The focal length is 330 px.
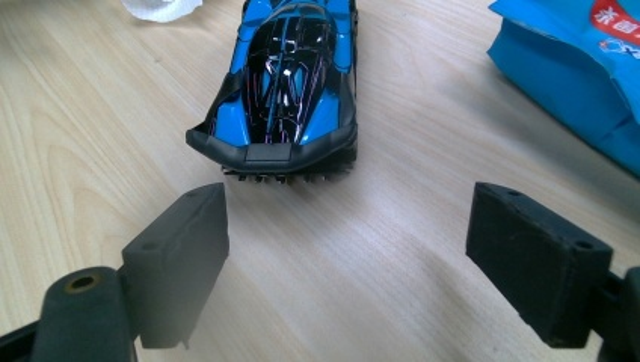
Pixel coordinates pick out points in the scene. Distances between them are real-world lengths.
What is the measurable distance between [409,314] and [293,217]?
0.059m

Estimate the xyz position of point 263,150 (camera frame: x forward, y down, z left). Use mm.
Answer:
(124, -12, 21)

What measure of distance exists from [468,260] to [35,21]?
359 millimetres

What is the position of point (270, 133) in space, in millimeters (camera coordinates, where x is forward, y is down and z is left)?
(132, -20, 19)

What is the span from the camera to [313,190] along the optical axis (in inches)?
5.80

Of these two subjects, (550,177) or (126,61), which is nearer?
(550,177)

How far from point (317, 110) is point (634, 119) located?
0.113 m

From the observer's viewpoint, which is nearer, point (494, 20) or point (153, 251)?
point (153, 251)

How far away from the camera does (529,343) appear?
10.6 centimetres

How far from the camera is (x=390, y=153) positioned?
0.500 feet

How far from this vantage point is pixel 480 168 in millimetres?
142

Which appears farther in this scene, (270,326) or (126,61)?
(126,61)

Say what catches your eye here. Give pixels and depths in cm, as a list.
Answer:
- blue wipes pack [574, 68]: 12.5 cm

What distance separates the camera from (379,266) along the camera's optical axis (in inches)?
4.95

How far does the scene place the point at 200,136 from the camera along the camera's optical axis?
128mm

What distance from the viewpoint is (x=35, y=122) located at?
0.199 meters

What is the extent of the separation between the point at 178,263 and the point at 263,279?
6.4 centimetres

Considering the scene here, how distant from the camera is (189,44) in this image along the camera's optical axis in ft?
0.725
